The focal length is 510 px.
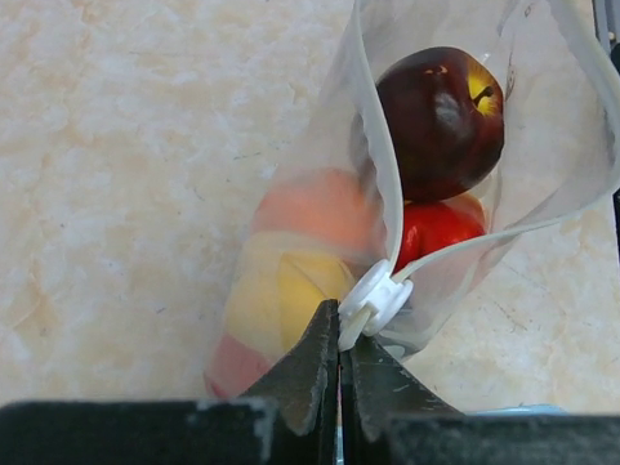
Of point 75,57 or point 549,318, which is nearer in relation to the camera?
point 549,318

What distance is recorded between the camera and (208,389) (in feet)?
1.115

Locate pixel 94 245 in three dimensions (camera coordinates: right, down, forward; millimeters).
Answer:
(-168, 10, 403)

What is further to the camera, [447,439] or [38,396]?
[38,396]

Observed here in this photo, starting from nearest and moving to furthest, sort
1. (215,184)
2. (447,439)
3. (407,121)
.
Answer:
(447,439) < (407,121) < (215,184)

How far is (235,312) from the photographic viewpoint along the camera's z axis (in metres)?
0.243

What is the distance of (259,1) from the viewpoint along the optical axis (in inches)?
21.31

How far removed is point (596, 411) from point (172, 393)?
0.307 m

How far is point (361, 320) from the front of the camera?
11.3 centimetres

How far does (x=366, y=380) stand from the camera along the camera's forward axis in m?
0.087

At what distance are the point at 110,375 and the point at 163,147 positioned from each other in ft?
0.650

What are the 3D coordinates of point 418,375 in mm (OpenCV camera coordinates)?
(79, 105, 362)

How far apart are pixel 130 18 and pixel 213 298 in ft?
1.038

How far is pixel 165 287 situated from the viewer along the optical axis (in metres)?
0.388

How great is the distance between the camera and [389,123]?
246mm

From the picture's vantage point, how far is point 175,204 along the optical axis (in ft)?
1.387

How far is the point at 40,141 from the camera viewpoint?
448mm

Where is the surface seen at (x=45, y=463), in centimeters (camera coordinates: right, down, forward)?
(-1.7, 1.5, 3.2)

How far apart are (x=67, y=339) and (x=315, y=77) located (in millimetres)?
315

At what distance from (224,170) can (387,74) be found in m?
0.219

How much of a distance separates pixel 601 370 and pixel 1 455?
0.422 metres

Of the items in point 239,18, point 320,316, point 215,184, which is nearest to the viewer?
point 320,316

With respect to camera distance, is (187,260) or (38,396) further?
(187,260)
